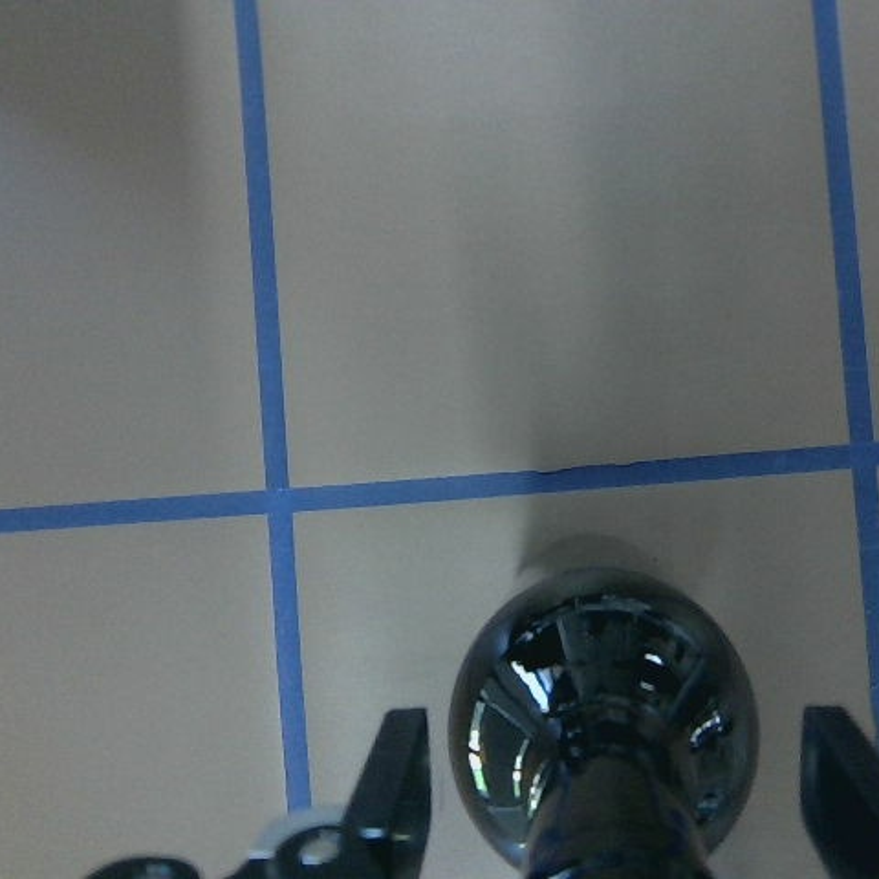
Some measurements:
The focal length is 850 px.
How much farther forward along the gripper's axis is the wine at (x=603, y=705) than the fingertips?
about 26 mm

